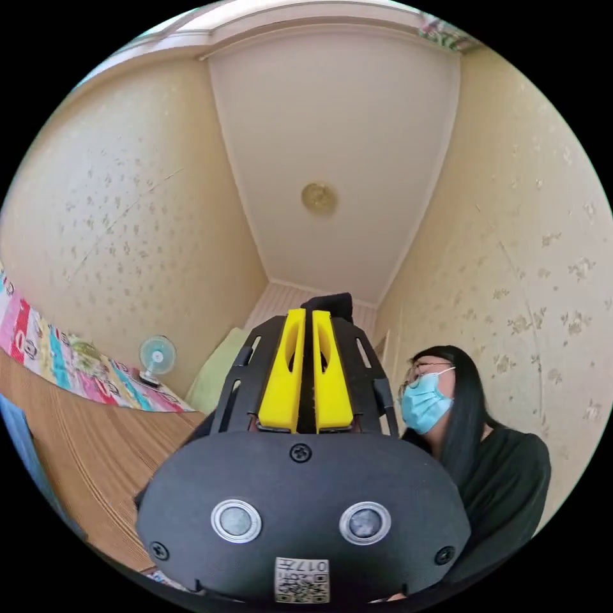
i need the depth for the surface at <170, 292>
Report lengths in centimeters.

166.0 centimeters

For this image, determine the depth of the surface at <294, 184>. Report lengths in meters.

1.854 meters

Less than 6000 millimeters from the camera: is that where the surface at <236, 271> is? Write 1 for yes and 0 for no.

1

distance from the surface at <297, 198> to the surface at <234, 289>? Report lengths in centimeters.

168.4 centimeters

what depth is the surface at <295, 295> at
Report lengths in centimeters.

356.1 centimeters

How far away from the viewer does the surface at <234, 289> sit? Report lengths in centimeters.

276.3 centimeters

